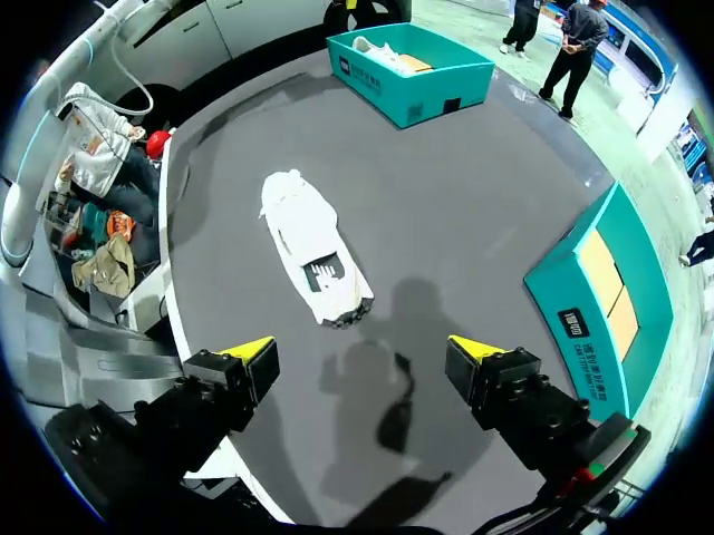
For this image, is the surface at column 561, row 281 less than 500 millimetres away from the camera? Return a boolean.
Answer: true
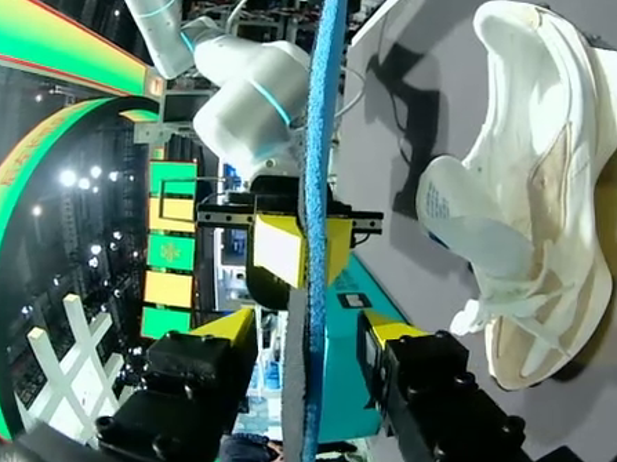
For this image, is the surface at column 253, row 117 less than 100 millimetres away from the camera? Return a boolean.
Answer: false
